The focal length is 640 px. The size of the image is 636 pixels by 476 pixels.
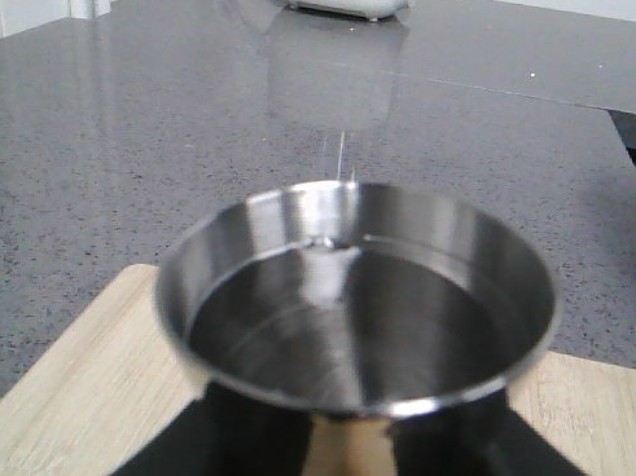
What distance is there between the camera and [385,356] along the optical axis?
123 mm

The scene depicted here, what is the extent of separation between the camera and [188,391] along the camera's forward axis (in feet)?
0.827

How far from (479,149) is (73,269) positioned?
1.136 ft

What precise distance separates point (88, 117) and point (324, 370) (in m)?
0.453

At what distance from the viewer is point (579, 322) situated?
1.125ft

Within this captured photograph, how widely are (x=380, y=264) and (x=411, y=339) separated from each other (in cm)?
1.5

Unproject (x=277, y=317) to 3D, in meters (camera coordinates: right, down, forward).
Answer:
(-0.007, 0.015, 0.120)

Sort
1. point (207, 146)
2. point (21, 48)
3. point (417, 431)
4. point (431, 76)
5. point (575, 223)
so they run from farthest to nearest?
1. point (431, 76)
2. point (21, 48)
3. point (207, 146)
4. point (575, 223)
5. point (417, 431)

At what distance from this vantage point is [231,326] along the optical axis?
4.46 inches

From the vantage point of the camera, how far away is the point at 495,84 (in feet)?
2.339

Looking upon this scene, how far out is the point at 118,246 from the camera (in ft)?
1.197

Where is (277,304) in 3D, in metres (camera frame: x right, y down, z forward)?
(-0.007, 0.012, 0.120)

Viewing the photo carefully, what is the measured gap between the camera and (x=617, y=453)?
0.244 metres

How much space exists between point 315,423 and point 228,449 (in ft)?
0.063

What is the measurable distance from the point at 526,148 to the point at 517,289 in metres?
0.487

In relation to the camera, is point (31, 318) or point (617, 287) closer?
point (31, 318)

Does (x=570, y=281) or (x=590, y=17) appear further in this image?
(x=590, y=17)

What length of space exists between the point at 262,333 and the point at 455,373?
0.036 m

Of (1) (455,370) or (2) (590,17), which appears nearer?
(1) (455,370)

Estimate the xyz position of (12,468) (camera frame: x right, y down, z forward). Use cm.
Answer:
(-9.9, 7.4, 21.8)

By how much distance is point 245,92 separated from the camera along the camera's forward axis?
607 mm

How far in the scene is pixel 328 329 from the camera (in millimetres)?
124

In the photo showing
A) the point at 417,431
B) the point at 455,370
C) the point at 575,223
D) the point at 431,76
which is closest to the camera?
the point at 417,431
